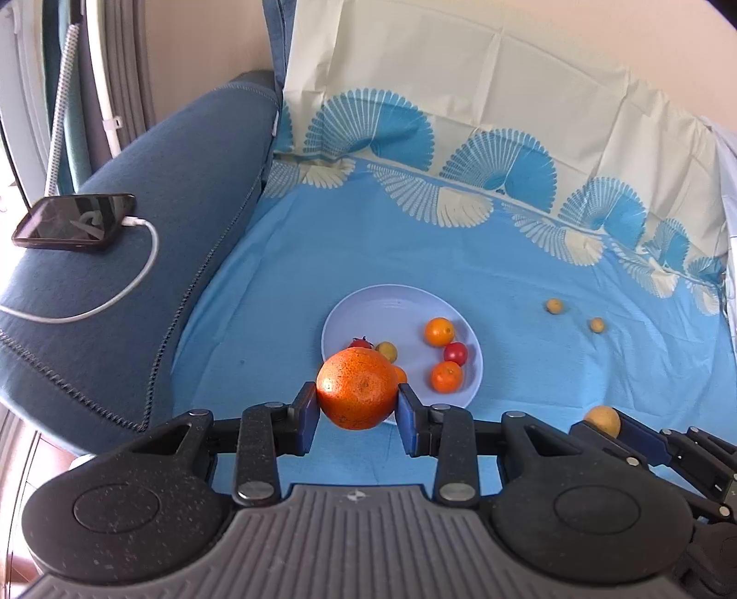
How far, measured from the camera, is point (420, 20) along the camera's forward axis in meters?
0.458

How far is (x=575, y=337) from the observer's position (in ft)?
1.558

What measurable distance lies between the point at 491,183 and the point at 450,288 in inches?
12.58

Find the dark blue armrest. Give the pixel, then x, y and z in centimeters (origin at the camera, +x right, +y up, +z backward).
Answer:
(161,208), at (-21.7, 11.0, -32.0)

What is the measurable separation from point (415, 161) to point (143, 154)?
1.648 ft

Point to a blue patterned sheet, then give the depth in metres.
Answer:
[507, 277], 0.532 metres

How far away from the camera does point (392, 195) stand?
1.986ft

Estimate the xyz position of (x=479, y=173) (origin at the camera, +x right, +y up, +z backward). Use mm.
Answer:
(250, 282, -645)

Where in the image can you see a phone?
(74, 221)

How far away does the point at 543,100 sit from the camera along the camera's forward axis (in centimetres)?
52.5

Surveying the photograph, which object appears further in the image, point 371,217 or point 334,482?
point 371,217

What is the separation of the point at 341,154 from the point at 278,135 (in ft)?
0.427

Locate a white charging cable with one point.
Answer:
(117, 297)

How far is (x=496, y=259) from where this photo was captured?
555mm

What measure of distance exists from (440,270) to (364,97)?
359mm

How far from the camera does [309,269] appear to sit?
47.7 cm

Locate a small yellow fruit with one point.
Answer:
[387,350]

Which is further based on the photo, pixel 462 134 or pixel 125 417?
pixel 462 134

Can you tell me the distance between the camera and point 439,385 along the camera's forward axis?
374mm

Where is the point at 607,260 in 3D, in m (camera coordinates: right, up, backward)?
(0.556, 0.108, -0.617)

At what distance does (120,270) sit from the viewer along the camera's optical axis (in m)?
0.252

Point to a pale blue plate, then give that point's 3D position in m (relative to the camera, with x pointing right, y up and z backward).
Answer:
(392,309), at (0.042, -0.001, -0.446)

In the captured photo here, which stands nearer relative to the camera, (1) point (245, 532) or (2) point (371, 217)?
(1) point (245, 532)
